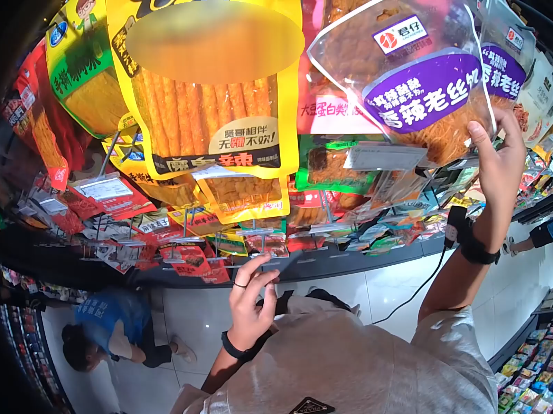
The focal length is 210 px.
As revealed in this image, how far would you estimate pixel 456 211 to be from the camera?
0.236m

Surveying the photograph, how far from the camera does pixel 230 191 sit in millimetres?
408

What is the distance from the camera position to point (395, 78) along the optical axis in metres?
0.143

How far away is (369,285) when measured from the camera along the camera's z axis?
1.440 m

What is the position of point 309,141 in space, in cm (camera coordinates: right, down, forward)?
(4.9, -10.3, 31.8)

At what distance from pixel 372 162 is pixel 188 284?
157.4cm

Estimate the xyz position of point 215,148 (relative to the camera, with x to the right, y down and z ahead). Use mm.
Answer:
(-51, -47, 166)

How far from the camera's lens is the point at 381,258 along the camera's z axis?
124.1 centimetres

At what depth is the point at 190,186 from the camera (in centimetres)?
39.4

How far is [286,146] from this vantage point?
0.181 metres

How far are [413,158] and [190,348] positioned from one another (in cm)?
170.0

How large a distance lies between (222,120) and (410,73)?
0.170 metres

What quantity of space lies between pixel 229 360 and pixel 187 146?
361 mm

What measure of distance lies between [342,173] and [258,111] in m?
0.291

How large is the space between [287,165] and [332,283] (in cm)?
147.6

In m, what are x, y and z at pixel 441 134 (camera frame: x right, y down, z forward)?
(0.181, -0.084, 0.174)

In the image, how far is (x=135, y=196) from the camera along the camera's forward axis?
16.73 inches

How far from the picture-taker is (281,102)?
151 millimetres
